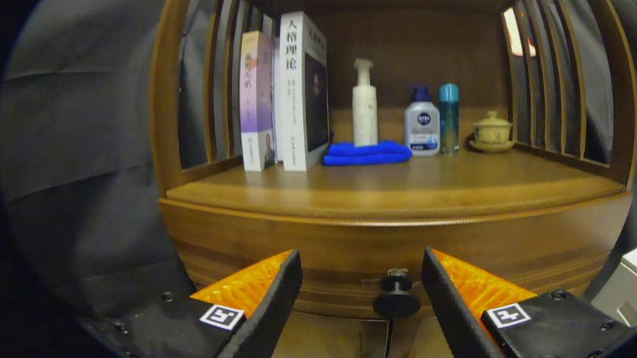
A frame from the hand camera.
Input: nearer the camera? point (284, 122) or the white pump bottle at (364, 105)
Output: point (284, 122)
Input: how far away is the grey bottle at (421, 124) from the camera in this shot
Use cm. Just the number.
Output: 38.1
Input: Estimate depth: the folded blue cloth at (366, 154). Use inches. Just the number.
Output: 14.6
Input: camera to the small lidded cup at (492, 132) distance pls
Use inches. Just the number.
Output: 14.1
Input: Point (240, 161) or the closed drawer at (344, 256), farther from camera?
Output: point (240, 161)
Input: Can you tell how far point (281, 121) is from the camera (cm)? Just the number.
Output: 35.3
